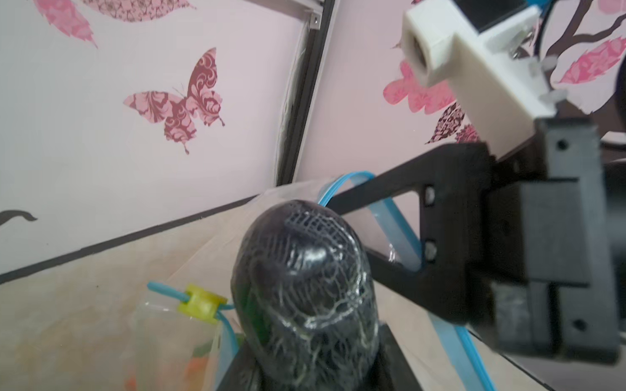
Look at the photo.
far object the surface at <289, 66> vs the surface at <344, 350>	The surface at <289, 66>
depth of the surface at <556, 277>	77 millimeters
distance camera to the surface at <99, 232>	469 millimeters
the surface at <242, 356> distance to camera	73 millimeters
